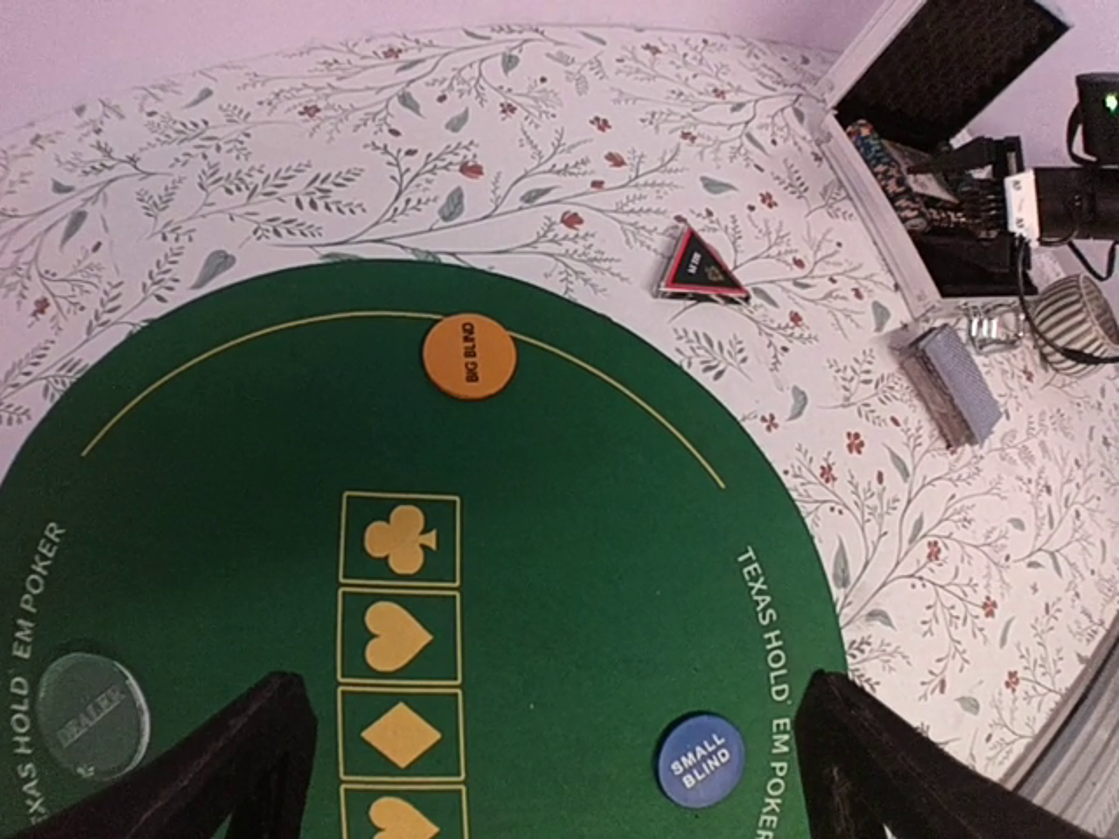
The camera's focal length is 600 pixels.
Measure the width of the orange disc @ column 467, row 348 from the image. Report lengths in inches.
I'd estimate 1.9 inches.
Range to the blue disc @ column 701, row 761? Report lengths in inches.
Maybe 9.9 inches.
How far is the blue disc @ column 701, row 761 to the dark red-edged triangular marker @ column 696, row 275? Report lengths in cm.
My estimate is 27.8 centimetres.
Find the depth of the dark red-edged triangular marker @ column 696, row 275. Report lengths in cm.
The camera is 35.9 centimetres from the dark red-edged triangular marker @ column 696, row 275.
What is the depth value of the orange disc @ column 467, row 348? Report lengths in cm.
I'd estimate 30.8 centimetres.
